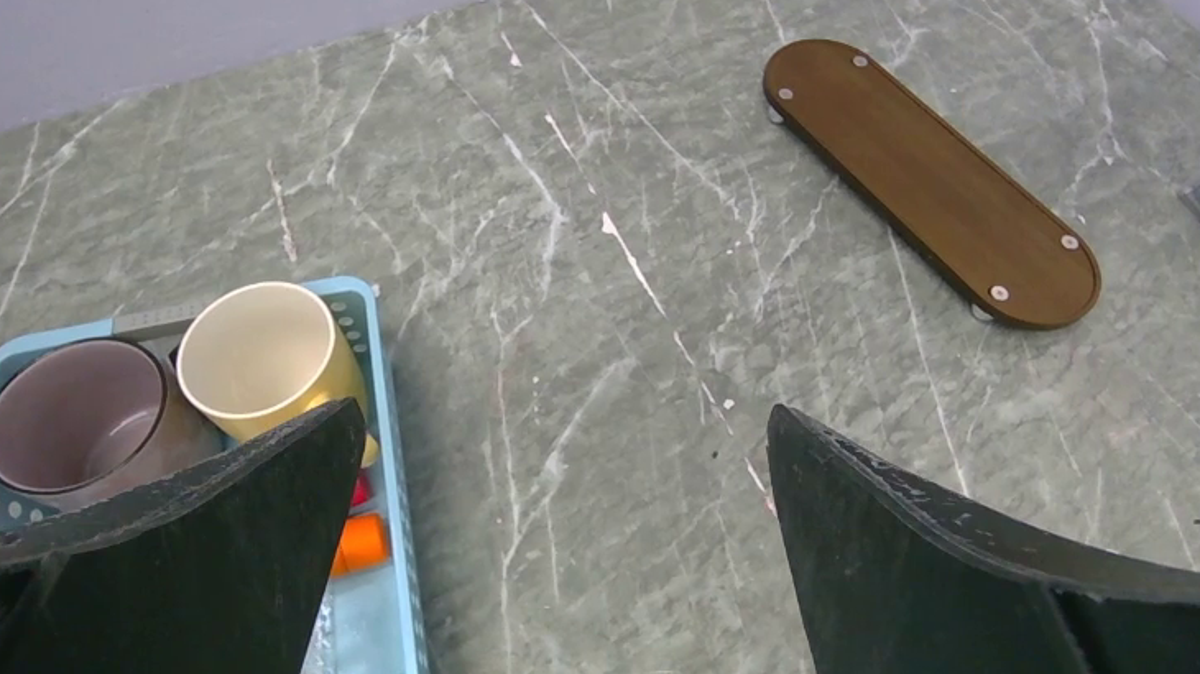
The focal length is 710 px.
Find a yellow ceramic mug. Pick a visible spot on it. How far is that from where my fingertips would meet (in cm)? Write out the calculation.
Where the fingertips would meet: at (562, 420), depth ≈ 14.9 cm
Yellow ceramic mug: at (267, 360), depth ≈ 37.3 cm
Forward = object depth - fingertip depth = 37.3 - 14.9 = 22.4 cm
Right of the fingertips ≈ -16.5 cm
Down from the fingertips ≈ -0.5 cm
Distance = sqrt(forward^2 + right^2 + down^2) = sqrt(22.4^2 + (-16.5)^2 + (-0.5)^2) = 27.8 cm
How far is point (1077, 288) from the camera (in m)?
0.483
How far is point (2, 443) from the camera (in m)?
0.357
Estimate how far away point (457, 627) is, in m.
0.399
